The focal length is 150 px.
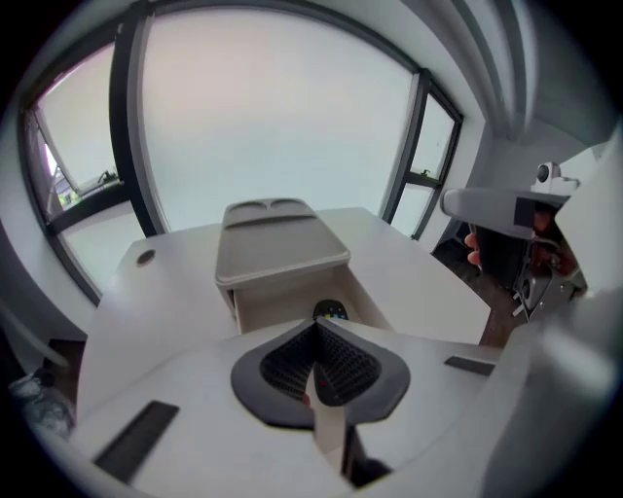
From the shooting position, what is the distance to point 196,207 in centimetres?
62.7

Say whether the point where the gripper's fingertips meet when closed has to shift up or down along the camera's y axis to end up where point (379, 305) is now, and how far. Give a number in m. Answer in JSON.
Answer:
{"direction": "down", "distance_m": 0.052}

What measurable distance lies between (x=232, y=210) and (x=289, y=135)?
58.2cm

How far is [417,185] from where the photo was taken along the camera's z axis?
3.997 feet

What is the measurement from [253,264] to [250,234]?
76mm

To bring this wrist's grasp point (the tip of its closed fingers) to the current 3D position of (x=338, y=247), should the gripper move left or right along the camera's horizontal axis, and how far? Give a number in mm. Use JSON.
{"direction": "right", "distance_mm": 33}

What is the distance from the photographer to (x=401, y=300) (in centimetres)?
25.7

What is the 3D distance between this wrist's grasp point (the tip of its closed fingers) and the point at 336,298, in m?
0.13

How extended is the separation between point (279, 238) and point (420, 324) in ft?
0.97

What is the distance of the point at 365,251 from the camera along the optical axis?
14.58 inches

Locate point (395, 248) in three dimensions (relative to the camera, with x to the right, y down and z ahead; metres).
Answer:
(0.241, 0.001, 0.394)

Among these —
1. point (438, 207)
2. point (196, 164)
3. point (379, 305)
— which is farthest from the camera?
point (438, 207)

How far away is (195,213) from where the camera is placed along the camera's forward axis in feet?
2.10

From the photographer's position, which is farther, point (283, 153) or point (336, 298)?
point (283, 153)

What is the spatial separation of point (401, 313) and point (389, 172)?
1.16 m

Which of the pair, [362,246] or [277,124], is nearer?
[362,246]

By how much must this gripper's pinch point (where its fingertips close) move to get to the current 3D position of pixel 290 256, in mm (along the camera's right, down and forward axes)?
(-39, -42, 95)

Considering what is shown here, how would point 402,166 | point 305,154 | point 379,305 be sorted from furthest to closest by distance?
point 402,166, point 305,154, point 379,305

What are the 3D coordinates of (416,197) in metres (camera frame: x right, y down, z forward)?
(1.109, -0.542, 1.343)

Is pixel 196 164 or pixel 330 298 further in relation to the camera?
pixel 196 164

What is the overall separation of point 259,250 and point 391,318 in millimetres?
249

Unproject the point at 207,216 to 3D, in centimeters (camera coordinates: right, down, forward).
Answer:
(-56.4, -17.1, 68.2)

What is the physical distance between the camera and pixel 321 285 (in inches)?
9.81

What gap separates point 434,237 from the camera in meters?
1.94

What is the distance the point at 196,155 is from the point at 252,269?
0.71 m

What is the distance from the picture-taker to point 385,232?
461 mm

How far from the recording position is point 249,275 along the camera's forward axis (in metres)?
0.17
